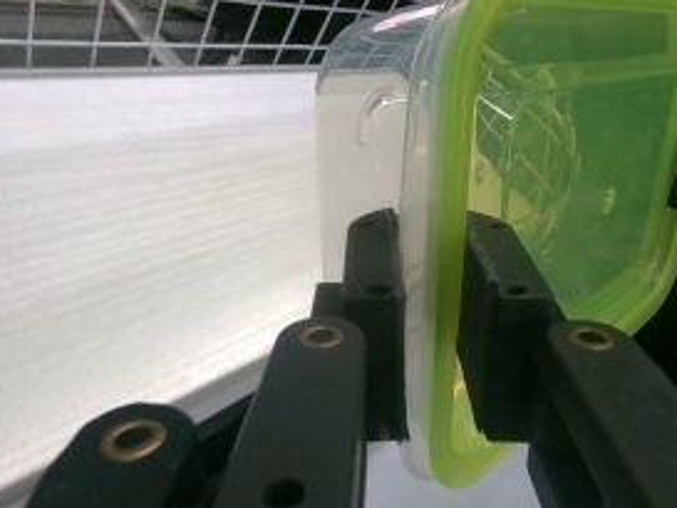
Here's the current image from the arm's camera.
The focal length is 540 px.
Prompt: quick q: the spot at [1, 325] farther from cam than the spot at [437, 296]?
Response: Yes

Prompt: I'm wondering how far the spot at [1, 325] is from the spot at [28, 449]. Report lengths in cm. A rough figure will do.
Response: 8

Prompt: Based on this photo, what's the distance between the spot at [298, 372] and the spot at [437, 296]? Report lengths in cm. A rough figure will do.
Response: 4

Prompt: the depth at the spot at [28, 449]? Report lengths in cm. A rough figure will do.
Response: 30

